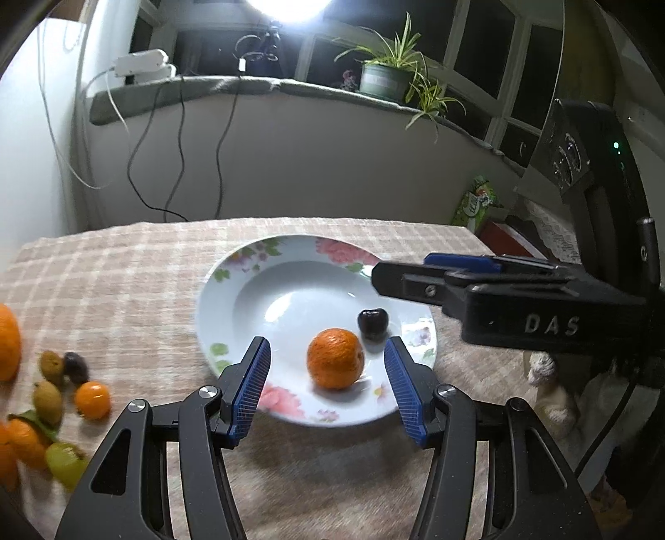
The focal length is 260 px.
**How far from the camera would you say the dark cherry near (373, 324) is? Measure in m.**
0.190

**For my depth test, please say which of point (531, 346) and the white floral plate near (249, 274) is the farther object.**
white floral plate near (249, 274)

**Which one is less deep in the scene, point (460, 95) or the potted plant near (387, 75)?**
potted plant near (387, 75)

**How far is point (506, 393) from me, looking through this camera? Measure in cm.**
17.5

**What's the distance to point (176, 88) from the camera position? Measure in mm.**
333

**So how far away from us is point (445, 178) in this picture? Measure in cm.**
73.3

